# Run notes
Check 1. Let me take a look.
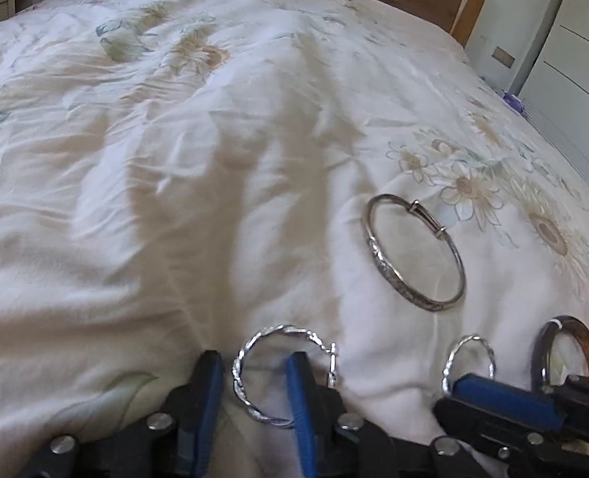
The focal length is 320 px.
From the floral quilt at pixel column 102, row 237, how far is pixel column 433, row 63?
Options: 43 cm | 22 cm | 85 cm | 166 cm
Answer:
85 cm
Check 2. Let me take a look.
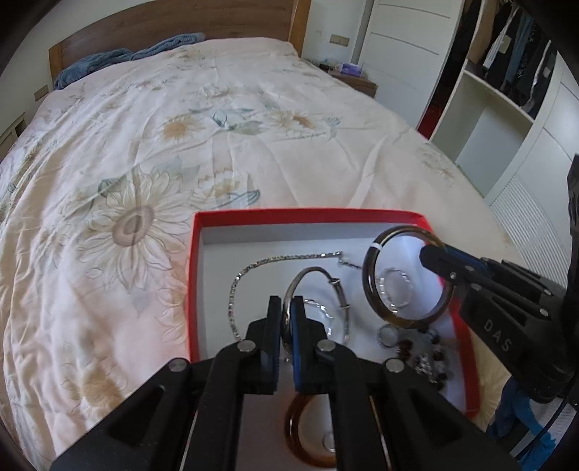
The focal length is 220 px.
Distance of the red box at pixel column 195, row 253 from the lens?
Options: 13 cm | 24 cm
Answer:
13 cm
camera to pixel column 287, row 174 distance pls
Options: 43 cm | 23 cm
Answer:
23 cm
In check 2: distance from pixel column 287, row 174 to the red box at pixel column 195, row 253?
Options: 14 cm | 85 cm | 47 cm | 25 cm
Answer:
14 cm
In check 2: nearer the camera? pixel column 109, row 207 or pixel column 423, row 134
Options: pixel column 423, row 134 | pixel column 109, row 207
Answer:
pixel column 109, row 207
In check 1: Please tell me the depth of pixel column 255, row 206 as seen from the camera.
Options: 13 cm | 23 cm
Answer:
13 cm
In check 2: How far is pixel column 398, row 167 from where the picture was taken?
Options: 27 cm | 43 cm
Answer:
27 cm
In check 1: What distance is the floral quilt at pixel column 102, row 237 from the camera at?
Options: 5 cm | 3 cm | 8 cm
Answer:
8 cm
